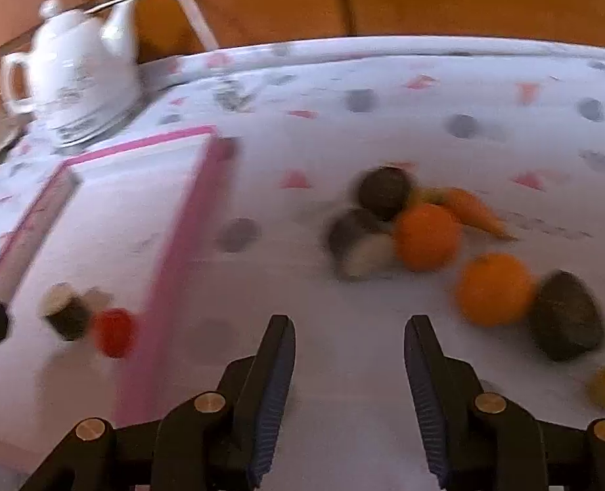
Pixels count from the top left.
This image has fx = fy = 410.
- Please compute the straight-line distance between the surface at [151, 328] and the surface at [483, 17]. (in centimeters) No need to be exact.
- about 48 centimeters
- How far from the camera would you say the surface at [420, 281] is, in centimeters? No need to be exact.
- about 23 centimeters
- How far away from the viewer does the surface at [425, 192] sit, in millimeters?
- about 251 millimeters
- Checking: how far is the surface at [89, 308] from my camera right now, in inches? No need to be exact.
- about 10 inches
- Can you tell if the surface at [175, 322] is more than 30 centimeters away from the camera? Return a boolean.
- false
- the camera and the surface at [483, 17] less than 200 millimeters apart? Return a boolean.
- false
